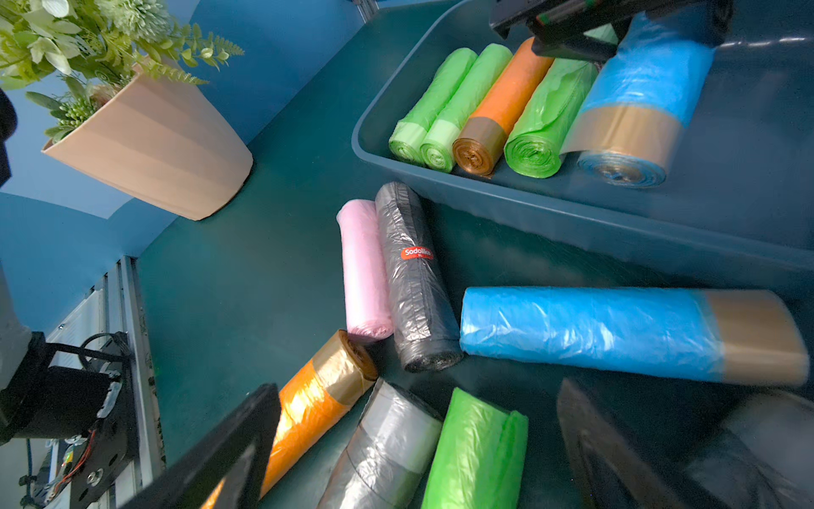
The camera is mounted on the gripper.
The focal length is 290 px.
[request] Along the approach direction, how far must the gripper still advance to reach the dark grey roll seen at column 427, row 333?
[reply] 82 mm
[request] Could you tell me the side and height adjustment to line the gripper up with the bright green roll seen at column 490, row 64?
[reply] right 85 mm / up 112 mm
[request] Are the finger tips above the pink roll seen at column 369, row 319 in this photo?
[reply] no
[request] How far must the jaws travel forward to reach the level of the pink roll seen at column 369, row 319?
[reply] 114 mm
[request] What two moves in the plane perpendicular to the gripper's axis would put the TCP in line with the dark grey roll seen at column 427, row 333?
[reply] right 9 mm / down 45 mm
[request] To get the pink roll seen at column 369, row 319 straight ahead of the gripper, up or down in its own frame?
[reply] down
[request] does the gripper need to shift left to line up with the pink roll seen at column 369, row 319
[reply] yes
